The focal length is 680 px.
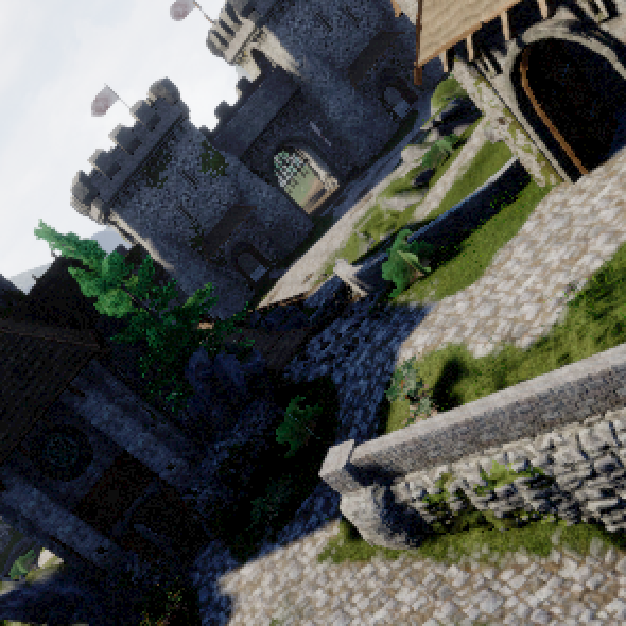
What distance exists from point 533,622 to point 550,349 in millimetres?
5808

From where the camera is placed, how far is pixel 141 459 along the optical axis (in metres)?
22.4

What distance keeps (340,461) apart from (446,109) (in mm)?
24081

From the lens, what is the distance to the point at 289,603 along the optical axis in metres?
18.1

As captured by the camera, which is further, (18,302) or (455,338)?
(18,302)

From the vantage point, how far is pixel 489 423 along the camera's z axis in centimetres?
1449

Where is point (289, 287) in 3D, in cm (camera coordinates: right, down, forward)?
(-192, -152, 5251)

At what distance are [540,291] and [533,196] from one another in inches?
197

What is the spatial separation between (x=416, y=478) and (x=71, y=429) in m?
12.1

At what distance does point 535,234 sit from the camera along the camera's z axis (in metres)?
18.6

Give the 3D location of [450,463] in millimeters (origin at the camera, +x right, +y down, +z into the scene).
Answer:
(3185, 3571, 15730)

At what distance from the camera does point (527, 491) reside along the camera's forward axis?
14556 mm

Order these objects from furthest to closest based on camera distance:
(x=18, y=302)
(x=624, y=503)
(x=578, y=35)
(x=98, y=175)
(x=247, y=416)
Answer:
(x=98, y=175)
(x=18, y=302)
(x=247, y=416)
(x=578, y=35)
(x=624, y=503)

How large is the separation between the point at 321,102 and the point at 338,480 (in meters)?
52.7

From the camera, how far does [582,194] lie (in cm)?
1833

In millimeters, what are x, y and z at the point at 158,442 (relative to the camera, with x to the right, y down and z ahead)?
(-5352, 4478, 22599)

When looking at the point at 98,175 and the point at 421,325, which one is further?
the point at 98,175

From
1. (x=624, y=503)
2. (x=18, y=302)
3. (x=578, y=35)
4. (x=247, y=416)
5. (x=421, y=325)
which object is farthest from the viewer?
(x=18, y=302)

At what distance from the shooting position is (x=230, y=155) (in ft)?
203

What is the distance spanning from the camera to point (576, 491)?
555 inches

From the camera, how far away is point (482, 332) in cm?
1697

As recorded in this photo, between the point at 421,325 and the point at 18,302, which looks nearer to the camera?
the point at 421,325

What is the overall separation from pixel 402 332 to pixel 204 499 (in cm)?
899
